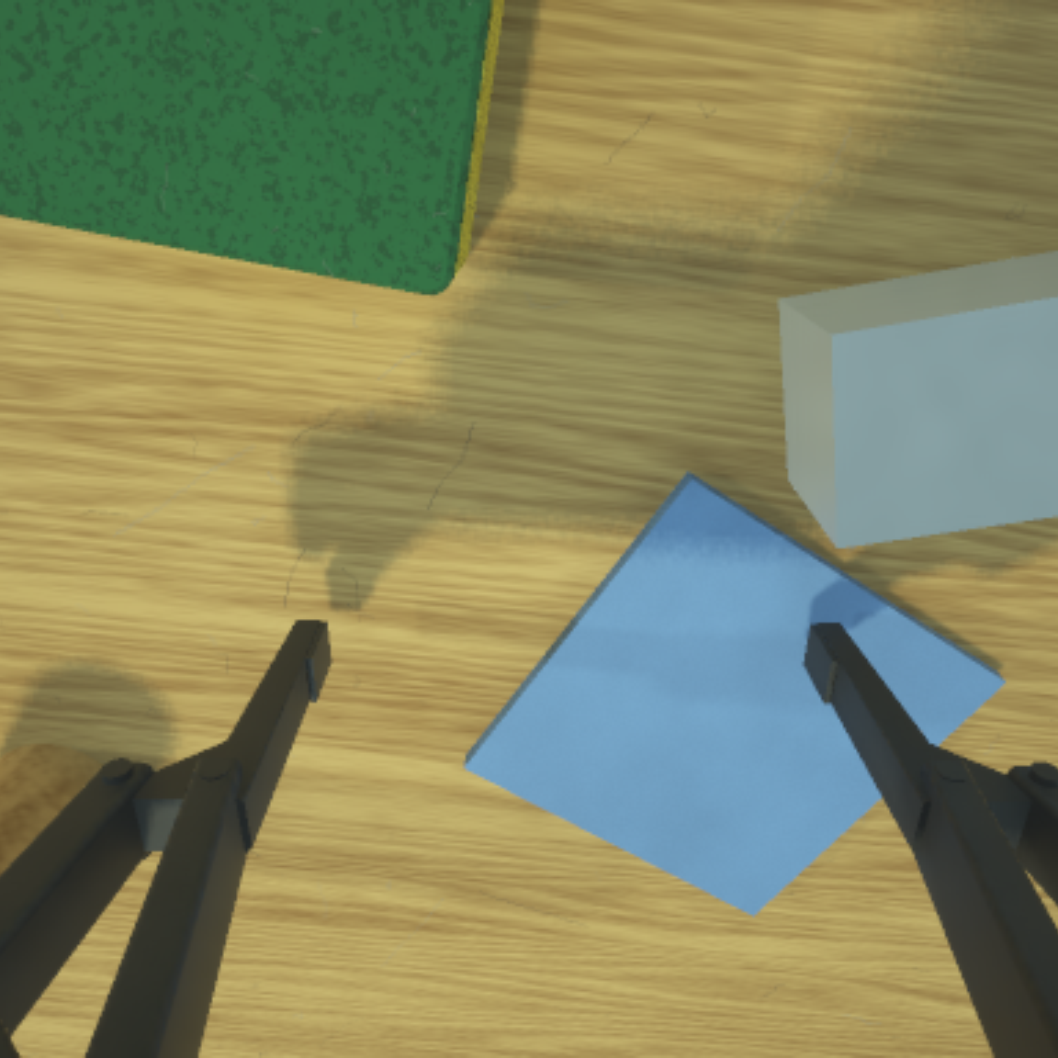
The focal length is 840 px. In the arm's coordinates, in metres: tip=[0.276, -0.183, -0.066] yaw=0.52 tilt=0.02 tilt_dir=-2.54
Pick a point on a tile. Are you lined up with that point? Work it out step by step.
Tile: at (714, 701)
Spot straight below the gripper: (567, 612)
Offset right in the picture ≈ 0.036 m
Offset up in the picture ≈ -0.020 m
Picture right, in the arm's axes = (cos(yaw), sin(yaw)) = (cos(0.52), sin(0.52)) = (0.868, 0.497)
Picture up, in the arm's axes = (-sin(yaw), cos(yaw)) = (-0.497, 0.868)
Move = offset right × picture right + offset up × picture up = 0.036 × (0.868, 0.497) + (-0.020) × (-0.497, 0.868) = (0.041, 0.001) m
Target = tip + move = (0.276, -0.183) + (0.041, 0.001) = (0.317, -0.182) m
Distance to move = √(0.041² + 0.001²) = 0.041 m
Lined up (within 0.02 m)? 0.041 ≥ 0.02, so no
